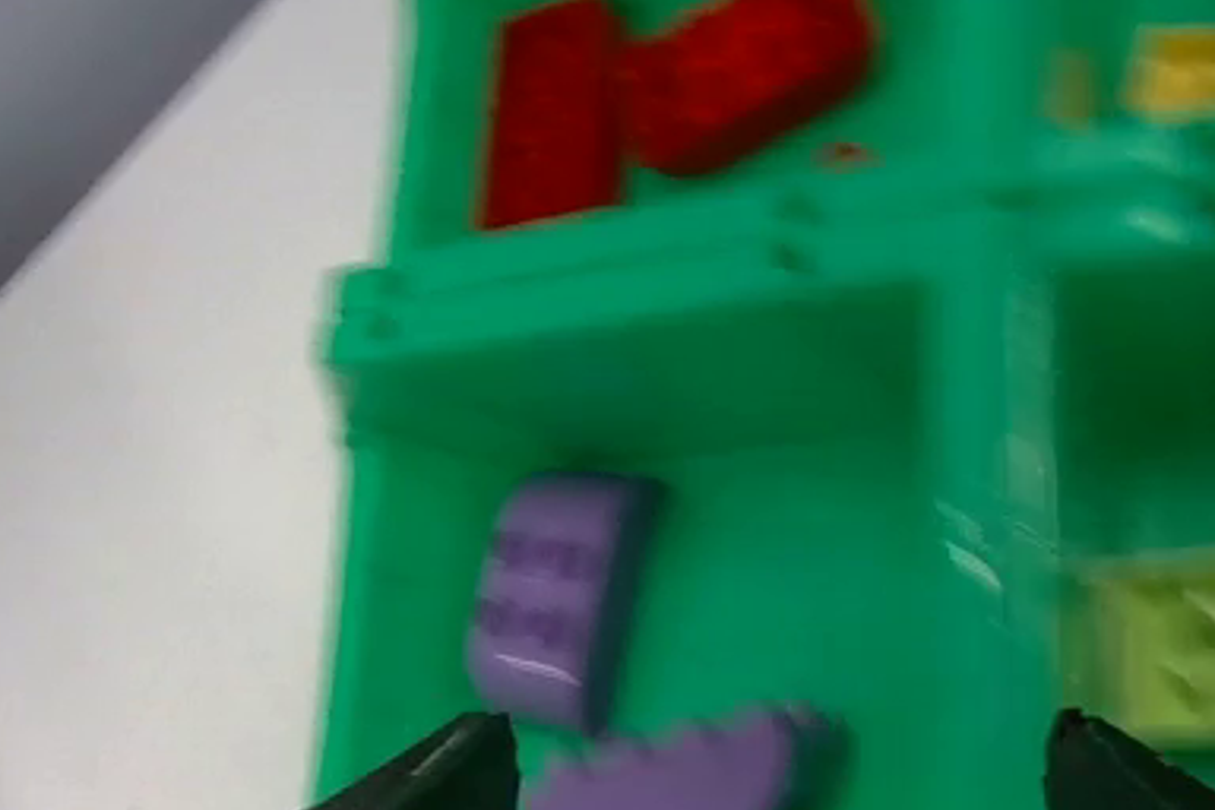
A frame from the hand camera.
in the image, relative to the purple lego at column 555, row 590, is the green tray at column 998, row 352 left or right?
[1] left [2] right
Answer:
2
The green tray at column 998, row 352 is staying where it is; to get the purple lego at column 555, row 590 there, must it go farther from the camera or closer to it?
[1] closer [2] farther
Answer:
1
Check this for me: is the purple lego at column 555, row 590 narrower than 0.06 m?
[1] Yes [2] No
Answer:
1
